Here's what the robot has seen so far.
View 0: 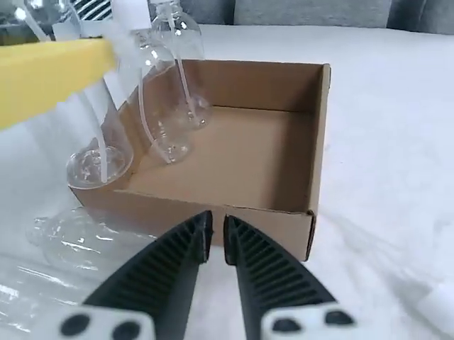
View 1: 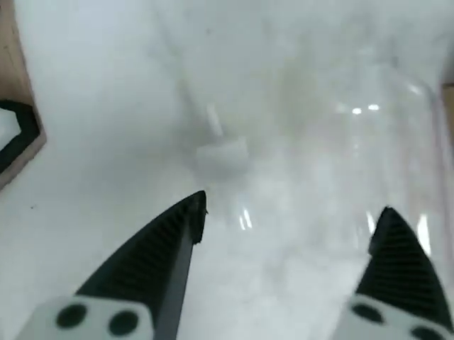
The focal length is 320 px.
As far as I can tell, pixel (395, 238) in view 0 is 0.220 m from the camera.
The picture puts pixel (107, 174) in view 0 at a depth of 0.236 m.
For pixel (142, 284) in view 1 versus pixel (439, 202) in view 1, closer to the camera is pixel (142, 284) in view 1.
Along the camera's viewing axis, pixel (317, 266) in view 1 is 0.178 m out.
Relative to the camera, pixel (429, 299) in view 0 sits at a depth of 0.181 m.
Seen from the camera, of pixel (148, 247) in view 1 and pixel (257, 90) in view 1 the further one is pixel (257, 90) in view 1.
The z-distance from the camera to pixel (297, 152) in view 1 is 0.174 m.
